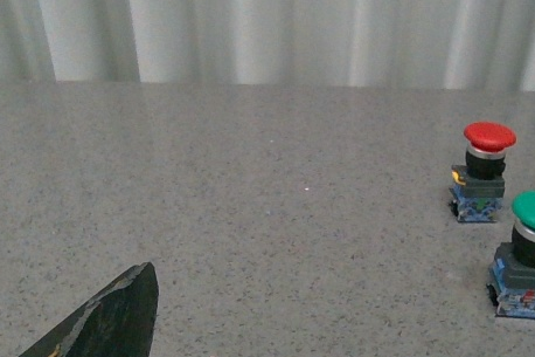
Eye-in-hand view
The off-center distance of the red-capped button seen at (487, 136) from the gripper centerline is 13 cm right.
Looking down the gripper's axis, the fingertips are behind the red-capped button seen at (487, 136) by 24 cm.
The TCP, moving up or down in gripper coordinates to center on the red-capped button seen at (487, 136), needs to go 8 cm down.
